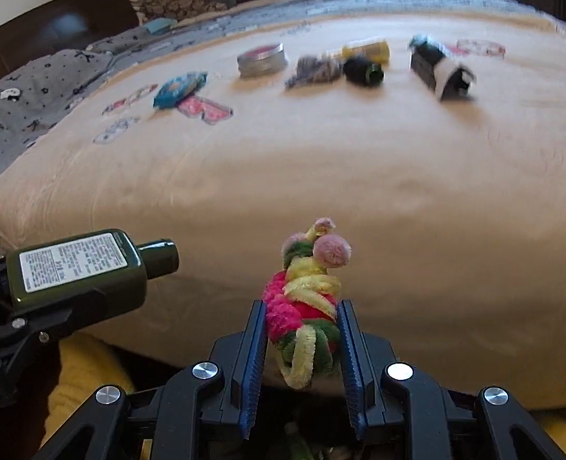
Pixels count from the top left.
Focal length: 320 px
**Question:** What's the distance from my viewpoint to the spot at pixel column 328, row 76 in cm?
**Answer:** About 32.1 centimetres

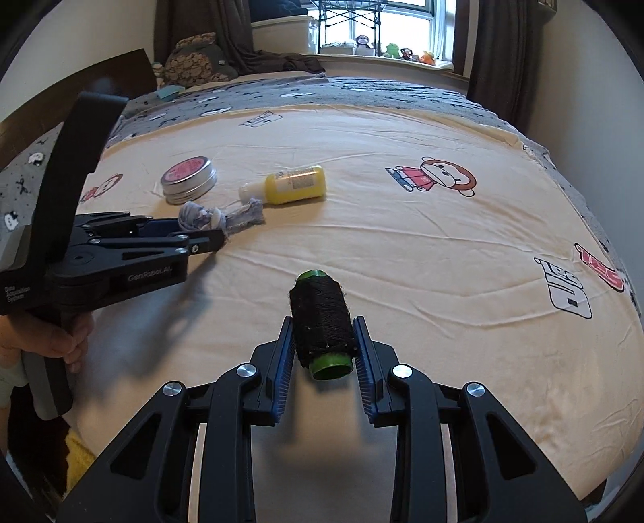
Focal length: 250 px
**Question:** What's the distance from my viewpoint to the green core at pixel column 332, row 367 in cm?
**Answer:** About 9.3 centimetres

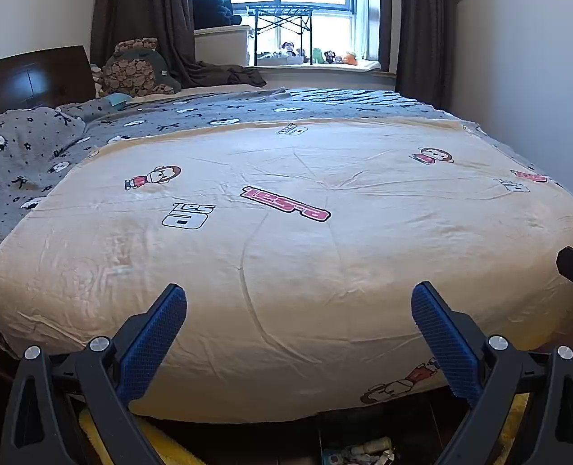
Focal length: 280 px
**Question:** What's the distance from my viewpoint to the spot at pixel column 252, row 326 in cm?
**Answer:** About 25.4 centimetres

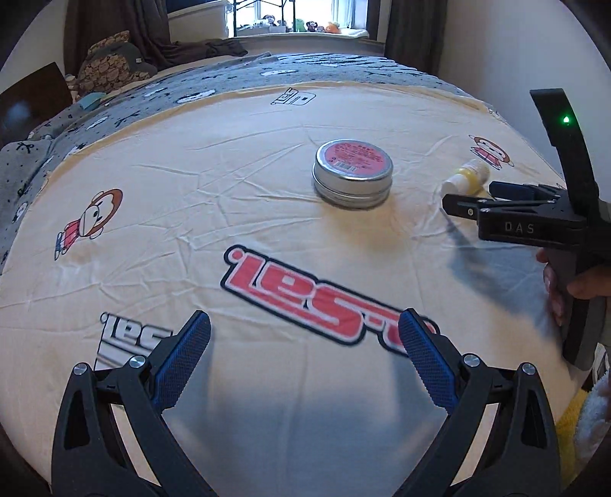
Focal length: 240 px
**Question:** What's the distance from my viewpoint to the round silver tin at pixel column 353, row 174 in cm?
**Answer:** About 16.8 centimetres

